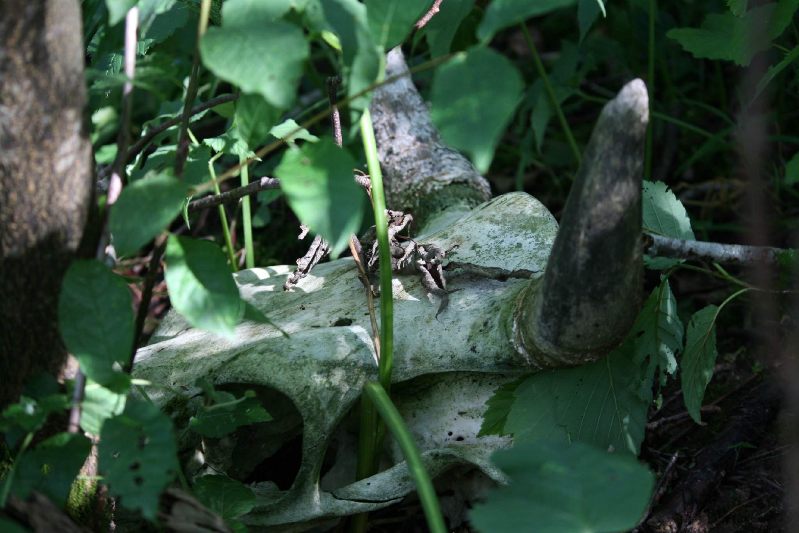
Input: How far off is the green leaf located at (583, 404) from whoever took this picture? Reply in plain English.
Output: Approximately 57.0 cm.
